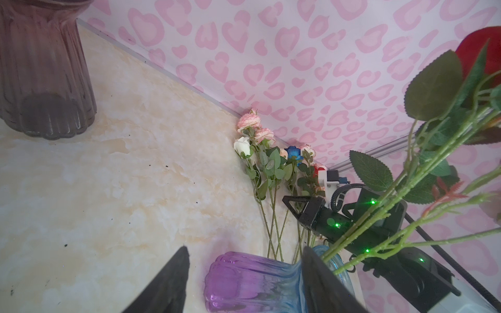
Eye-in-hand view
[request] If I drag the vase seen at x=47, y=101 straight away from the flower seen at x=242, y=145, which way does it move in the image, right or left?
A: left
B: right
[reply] A
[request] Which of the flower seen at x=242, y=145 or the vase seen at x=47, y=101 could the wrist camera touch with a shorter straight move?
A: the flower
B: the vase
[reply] B
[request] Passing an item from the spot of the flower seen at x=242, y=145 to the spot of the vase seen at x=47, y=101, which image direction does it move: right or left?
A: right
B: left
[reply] B
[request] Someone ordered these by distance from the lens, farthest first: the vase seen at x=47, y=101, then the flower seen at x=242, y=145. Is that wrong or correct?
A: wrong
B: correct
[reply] A
